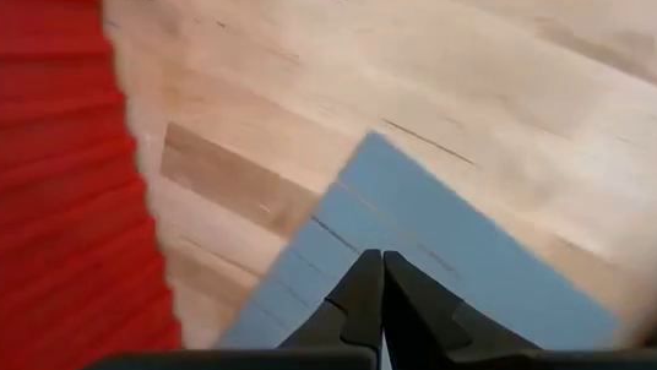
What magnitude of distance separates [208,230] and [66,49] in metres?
0.144

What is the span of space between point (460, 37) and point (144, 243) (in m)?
0.257

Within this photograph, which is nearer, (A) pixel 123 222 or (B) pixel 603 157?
(B) pixel 603 157

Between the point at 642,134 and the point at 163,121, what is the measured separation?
11.19 inches

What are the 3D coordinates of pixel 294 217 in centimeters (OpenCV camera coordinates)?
(-2.2, 2.2, 27.0)

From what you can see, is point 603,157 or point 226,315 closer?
point 603,157

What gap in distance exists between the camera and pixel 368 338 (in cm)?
5.9

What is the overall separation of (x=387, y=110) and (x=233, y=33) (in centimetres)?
10.4

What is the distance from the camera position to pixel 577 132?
0.197 metres

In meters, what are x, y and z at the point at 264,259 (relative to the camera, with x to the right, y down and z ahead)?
(-0.047, 0.054, 0.291)

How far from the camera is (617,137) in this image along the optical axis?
0.191 meters

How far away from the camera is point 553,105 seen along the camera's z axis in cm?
19.7

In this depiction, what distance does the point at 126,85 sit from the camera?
280 mm

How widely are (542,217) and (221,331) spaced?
0.858 ft

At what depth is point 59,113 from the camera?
237mm

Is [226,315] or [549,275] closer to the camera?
[549,275]

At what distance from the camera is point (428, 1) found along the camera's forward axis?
202mm

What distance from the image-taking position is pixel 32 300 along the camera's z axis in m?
0.225

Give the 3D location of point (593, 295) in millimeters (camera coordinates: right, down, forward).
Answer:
(154, 64, 219)

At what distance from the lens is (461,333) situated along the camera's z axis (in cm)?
6.0

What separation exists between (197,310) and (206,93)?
18.1cm
